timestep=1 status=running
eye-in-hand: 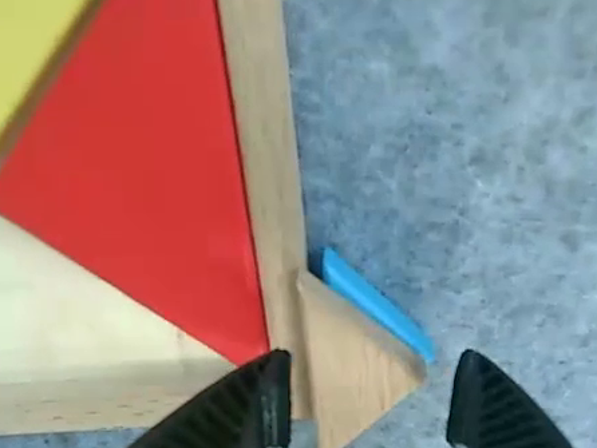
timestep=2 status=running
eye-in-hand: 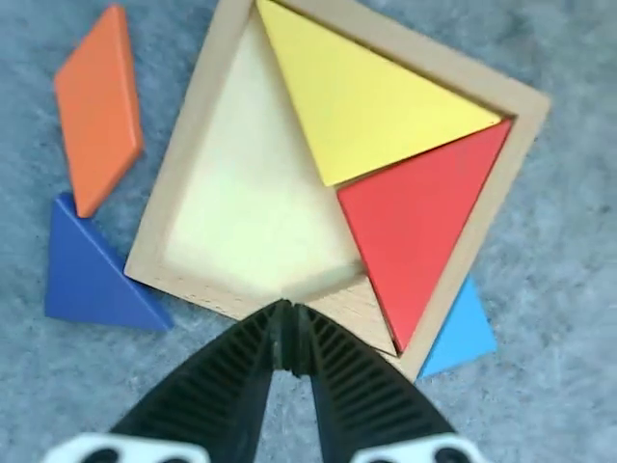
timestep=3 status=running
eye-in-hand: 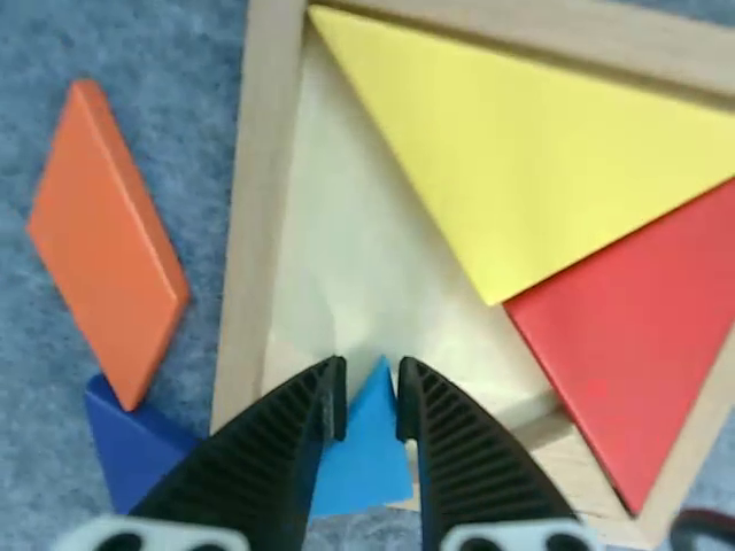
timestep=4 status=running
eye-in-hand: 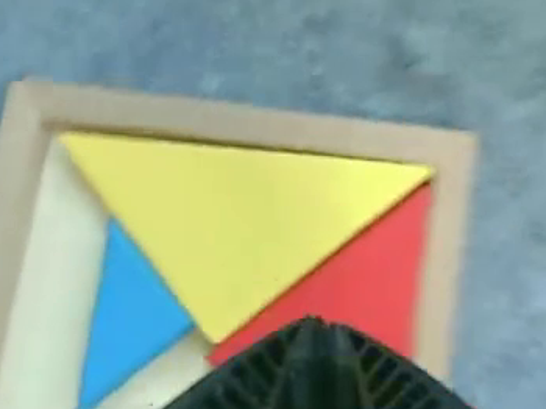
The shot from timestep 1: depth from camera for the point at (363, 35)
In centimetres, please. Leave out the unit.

11.0

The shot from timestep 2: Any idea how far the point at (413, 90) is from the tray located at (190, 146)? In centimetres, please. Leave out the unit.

8.2

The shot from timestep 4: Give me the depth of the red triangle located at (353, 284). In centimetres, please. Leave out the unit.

17.3

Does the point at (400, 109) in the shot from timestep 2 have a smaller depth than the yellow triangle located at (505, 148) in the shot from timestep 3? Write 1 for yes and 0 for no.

0

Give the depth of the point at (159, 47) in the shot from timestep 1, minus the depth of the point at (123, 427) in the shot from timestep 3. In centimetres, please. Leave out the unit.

-2.4

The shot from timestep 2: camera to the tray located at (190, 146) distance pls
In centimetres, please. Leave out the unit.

15.8

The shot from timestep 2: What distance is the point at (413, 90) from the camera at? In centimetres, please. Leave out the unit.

15.4

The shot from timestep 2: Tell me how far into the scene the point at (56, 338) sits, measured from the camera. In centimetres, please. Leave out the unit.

17.7

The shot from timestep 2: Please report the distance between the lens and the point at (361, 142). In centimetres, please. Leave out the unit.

15.7

